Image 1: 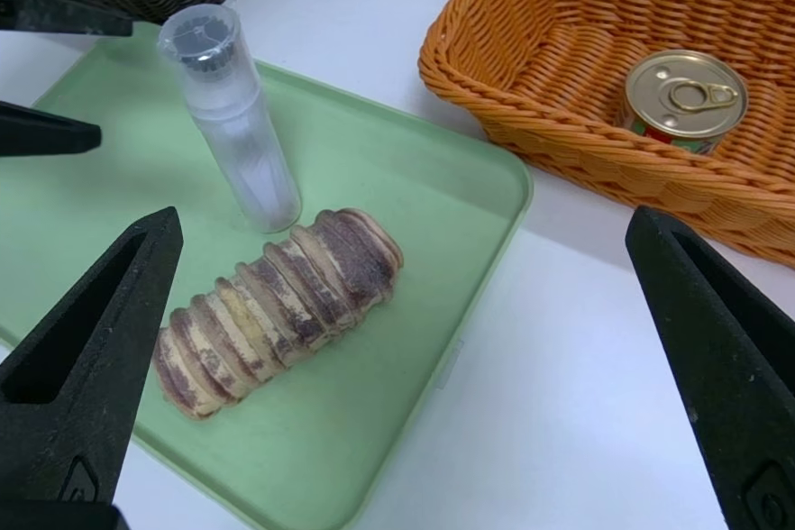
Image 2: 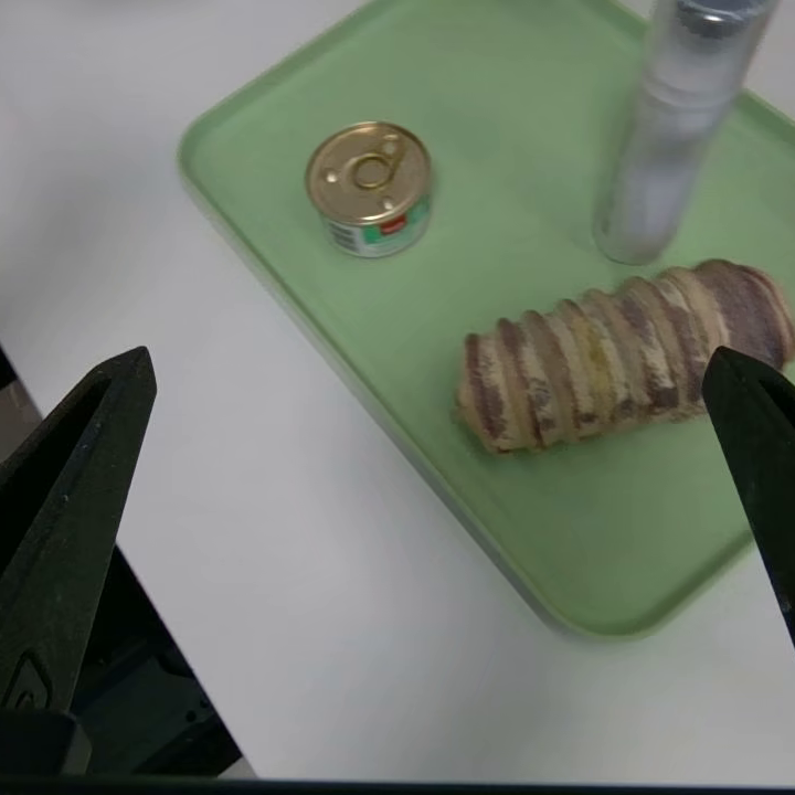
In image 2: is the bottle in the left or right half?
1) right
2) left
1
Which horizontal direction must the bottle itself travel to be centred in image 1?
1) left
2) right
2
